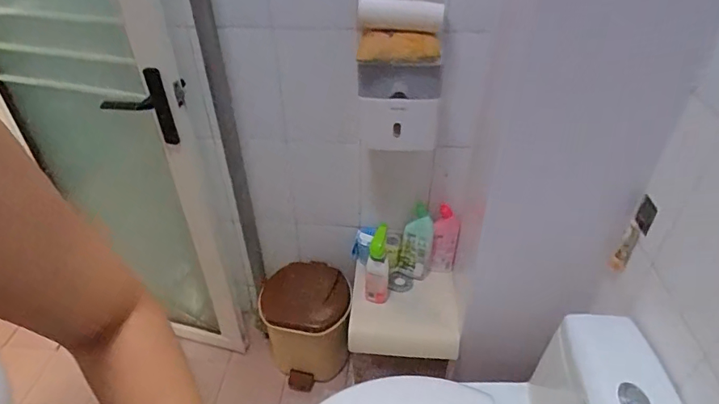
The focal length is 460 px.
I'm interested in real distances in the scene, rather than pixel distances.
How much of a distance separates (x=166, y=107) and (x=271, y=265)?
2.018 ft

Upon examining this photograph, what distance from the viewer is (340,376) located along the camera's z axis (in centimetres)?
138.4

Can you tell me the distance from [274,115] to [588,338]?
2.899ft

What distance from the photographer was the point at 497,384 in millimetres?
1085

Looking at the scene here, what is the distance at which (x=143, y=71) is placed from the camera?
936 mm

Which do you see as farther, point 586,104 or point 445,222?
point 445,222

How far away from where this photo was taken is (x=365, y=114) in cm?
107.0

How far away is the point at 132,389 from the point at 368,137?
2.712 ft

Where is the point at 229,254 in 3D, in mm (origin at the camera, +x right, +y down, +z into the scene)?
(-411, 167, 1451)

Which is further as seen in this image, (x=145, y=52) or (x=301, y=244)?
(x=301, y=244)

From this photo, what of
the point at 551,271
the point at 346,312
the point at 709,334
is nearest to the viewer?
the point at 709,334

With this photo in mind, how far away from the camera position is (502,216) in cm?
122.5

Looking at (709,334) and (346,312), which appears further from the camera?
(346,312)

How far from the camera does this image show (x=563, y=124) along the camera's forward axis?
0.943 meters

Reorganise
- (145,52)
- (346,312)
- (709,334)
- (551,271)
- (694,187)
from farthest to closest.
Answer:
(346,312) → (551,271) → (145,52) → (694,187) → (709,334)

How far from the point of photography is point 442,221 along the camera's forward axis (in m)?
1.299

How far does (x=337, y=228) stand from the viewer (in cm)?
134.8

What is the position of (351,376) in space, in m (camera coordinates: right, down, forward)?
(-0.025, 0.519, 1.372)

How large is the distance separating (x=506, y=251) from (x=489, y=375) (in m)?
0.332

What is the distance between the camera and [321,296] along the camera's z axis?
1390 mm

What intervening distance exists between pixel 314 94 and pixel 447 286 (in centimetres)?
65.4

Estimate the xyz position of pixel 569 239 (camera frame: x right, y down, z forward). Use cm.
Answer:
(52.5, 9.4, 115.4)

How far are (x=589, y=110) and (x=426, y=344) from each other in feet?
2.256
